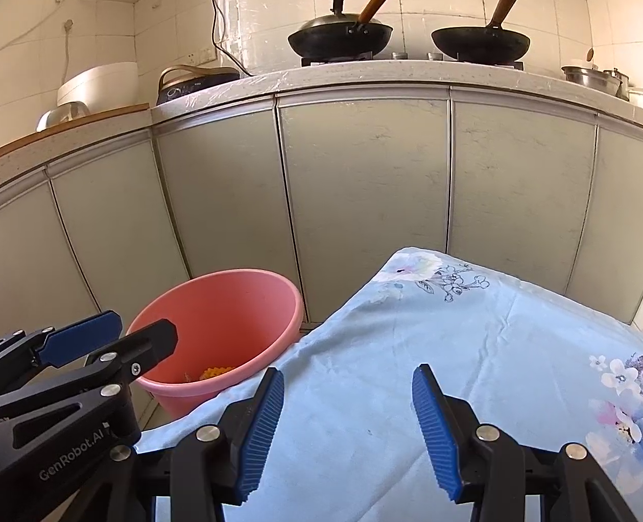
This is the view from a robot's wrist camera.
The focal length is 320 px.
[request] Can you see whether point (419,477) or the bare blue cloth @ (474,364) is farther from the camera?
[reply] I'd go with the bare blue cloth @ (474,364).
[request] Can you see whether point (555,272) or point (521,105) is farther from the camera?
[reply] I'd go with point (555,272).
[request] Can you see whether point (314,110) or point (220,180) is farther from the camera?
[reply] I'd go with point (220,180).
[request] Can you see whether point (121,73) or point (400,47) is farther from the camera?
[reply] I'd go with point (400,47).
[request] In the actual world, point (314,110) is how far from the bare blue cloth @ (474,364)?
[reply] That's roughly 63.7 centimeters.
